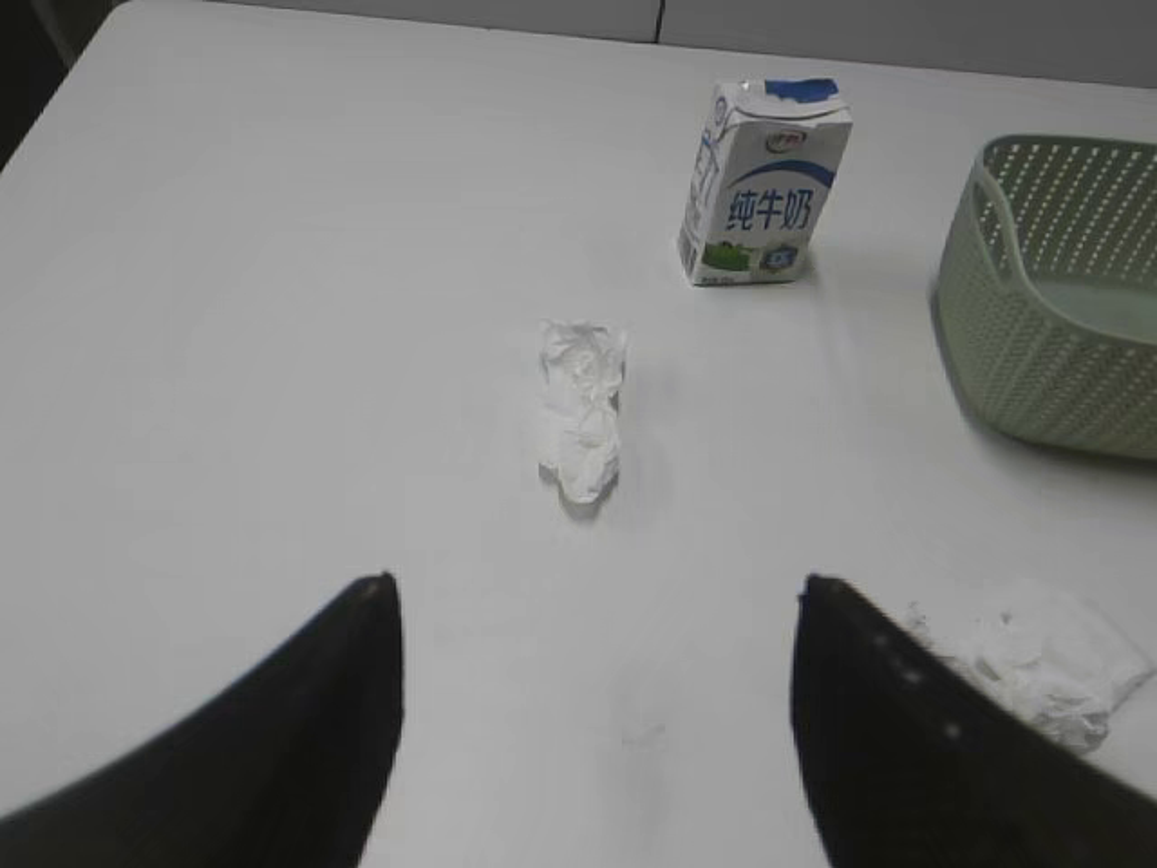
### Fingers open to 0.05 m. Is the carton at [760, 183] too wide for them?
1) No
2) Yes
2) Yes

### Is the smaller wad under 0.087 m across?
1) No
2) Yes
2) Yes

### For reaching the carton at [760, 183], does the larger tissue go up or down in the picture?
1) up
2) down
1) up

